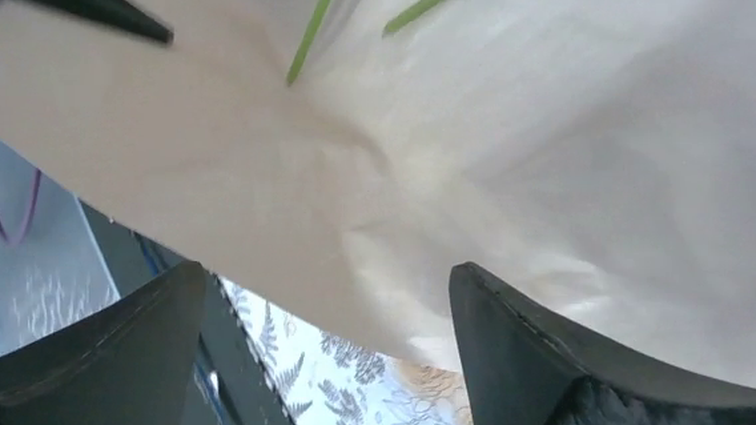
**Question:** From the jaws, how far left or right is the paper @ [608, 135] in cm?
**Answer:** Right: 10.2 cm

**Question:** how far do the fingers have to go forward to get to the paper
I need it in cm.
**Answer:** 7.0 cm

